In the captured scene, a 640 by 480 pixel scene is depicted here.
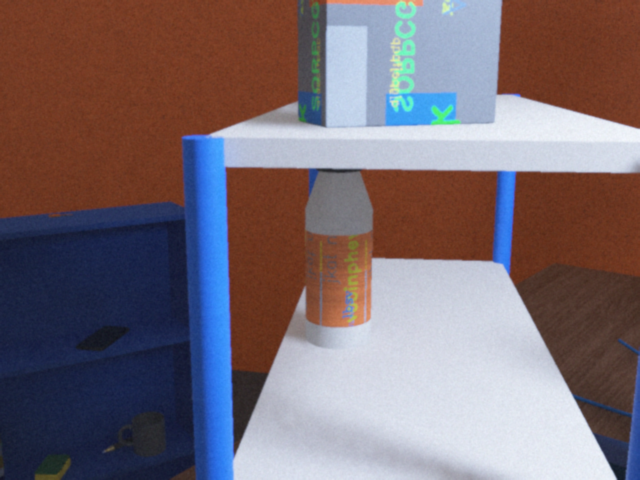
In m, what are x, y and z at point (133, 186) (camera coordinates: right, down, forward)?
(-0.786, -0.225, 3.148)

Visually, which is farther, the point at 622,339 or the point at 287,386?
the point at 622,339

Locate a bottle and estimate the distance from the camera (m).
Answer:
(338, 260), 0.472 m

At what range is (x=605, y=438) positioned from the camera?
0.663m

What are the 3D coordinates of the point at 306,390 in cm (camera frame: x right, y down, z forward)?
(-0.8, 8.6, 42.5)

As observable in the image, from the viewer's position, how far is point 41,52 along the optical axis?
122.32 inches

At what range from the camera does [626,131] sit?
306mm

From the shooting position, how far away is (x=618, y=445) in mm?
651

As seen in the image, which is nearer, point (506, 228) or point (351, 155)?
point (351, 155)

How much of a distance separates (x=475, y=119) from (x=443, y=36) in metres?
0.040

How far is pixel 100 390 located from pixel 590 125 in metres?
1.807

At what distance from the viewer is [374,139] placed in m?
0.274

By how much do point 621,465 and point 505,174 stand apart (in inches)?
10.44

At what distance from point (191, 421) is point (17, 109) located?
1861 mm

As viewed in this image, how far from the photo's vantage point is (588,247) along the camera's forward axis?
278.1 cm

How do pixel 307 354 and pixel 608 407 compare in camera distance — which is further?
pixel 608 407

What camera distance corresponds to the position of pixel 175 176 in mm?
3095

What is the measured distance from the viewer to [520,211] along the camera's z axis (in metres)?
2.808
